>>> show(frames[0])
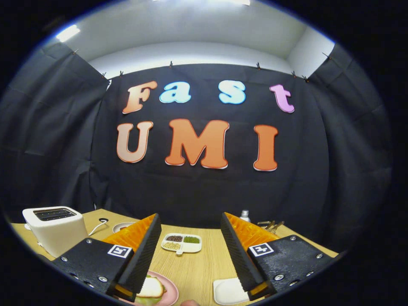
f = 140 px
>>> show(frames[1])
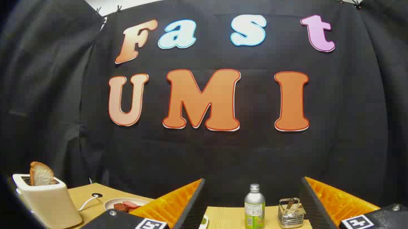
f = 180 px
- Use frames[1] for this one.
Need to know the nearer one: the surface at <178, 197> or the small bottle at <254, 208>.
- It looks like the surface at <178, 197> is nearer.
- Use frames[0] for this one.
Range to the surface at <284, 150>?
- 795mm or so.
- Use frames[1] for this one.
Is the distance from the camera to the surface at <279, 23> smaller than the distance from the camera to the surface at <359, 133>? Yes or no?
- No.
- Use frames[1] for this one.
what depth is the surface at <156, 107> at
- Maybe 917mm.
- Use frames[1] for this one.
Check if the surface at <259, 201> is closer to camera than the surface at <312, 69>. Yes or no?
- Yes.
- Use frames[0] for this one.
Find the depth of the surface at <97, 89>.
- The surface at <97, 89> sits about 889mm away.
